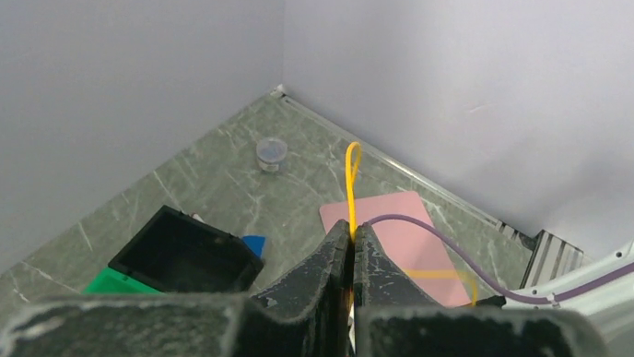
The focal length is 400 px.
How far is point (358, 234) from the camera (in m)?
0.122
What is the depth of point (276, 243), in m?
0.719
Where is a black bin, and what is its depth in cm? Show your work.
Location: (181, 256)
Endpoints: (136, 236), (249, 285)
Span in pixels = √((249 - 136)² + (285 - 236)²) = 123 px
Actual span ≈ 18.5 cm
Depth = focal length · actual span / span in pixels = 400 · 18.5 / 123 = 60.2 cm
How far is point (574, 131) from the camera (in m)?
0.692
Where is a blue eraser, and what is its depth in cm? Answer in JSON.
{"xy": [253, 241], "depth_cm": 68.9}
